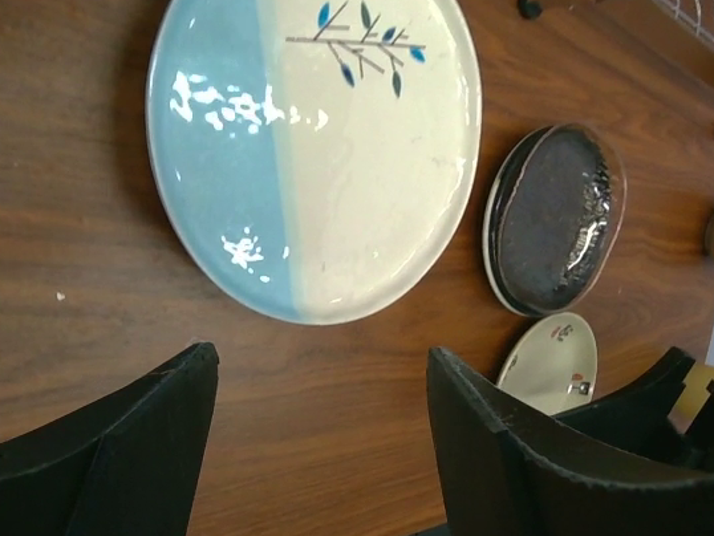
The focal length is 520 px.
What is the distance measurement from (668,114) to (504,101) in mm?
256

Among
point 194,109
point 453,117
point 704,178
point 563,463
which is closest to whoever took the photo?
point 563,463

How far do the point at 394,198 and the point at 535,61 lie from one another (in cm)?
18.6

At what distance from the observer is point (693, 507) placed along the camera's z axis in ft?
0.14

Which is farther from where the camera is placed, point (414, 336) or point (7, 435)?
point (414, 336)

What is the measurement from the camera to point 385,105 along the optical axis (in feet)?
0.94

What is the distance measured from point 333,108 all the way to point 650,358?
53.5 centimetres

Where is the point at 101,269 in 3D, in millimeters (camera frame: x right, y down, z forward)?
(-122, 1, 244)

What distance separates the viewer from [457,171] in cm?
33.2

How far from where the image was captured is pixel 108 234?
0.24 m

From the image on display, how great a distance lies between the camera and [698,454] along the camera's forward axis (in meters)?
0.35

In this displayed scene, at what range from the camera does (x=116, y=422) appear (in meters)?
0.09

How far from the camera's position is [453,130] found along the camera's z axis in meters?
0.32

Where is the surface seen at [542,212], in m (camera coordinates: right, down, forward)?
(0.142, -0.042, 0.399)

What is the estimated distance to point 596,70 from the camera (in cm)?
44.4

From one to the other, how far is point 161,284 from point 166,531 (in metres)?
0.17

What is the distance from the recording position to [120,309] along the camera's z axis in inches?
9.92

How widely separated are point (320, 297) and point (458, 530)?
7.40 inches

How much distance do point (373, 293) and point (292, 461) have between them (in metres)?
0.12

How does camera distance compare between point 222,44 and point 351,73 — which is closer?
point 222,44

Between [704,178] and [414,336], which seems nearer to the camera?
[414,336]

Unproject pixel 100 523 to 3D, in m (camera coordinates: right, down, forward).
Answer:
(-0.039, 0.039, 0.077)

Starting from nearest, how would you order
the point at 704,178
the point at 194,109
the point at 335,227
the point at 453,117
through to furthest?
1. the point at 194,109
2. the point at 335,227
3. the point at 453,117
4. the point at 704,178
